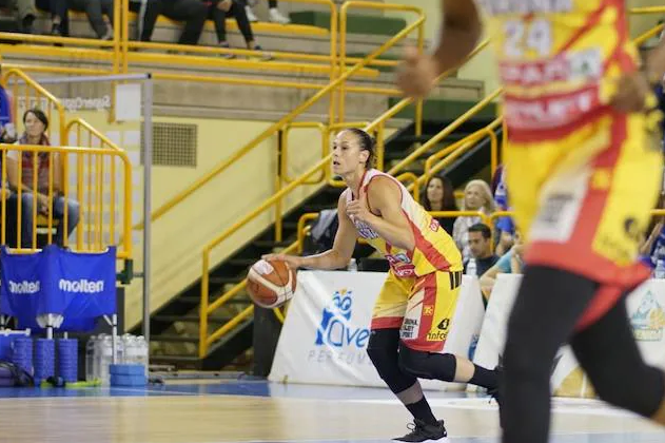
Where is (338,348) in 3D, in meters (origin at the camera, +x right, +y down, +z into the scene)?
(0.06, 1.27, 17.61)

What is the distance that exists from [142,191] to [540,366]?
46.0ft

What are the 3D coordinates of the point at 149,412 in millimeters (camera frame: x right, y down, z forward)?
(-1337, 1394, 12857)

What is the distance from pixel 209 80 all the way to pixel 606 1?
17.4 m

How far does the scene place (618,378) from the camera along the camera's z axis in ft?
15.9

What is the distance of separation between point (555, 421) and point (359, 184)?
3.21m

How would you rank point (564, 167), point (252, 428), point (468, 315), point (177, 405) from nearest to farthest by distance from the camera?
point (564, 167) < point (252, 428) < point (177, 405) < point (468, 315)

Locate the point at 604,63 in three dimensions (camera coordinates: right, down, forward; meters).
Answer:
(0.75, -0.43, 4.85)

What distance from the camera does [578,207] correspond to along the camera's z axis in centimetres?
471

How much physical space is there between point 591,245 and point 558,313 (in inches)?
8.9

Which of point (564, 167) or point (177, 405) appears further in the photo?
point (177, 405)

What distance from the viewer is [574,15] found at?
15.9ft

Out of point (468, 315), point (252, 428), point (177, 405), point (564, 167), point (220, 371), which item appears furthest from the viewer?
point (220, 371)

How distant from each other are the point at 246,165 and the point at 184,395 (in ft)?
23.6

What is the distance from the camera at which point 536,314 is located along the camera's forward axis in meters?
4.58

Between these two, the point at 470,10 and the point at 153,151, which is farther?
the point at 153,151

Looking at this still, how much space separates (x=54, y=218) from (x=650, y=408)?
13630 millimetres

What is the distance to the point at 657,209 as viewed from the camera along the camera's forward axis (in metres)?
17.0

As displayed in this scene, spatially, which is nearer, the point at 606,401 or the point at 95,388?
the point at 606,401

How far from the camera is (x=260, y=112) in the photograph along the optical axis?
22.6 metres

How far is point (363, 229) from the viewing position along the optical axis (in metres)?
9.86

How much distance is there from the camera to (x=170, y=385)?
17.4 meters

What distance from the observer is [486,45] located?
22.7 metres
